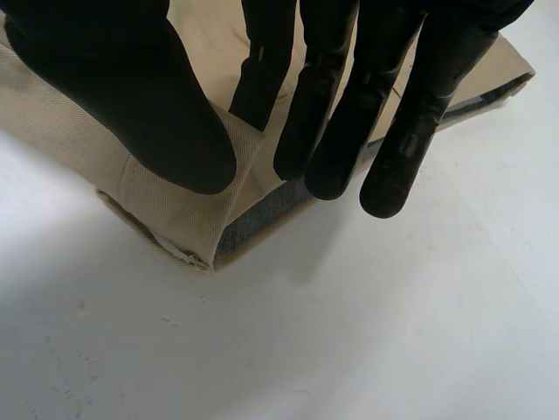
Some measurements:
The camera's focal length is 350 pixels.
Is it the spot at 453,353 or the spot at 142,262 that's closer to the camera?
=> spot at 142,262
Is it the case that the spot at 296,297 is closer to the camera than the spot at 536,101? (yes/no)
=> yes
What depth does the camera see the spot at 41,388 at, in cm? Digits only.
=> 11.3
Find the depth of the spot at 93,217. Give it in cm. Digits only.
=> 14.1
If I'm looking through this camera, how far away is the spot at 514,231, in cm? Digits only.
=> 23.9
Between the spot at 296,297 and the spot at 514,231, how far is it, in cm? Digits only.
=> 17.9
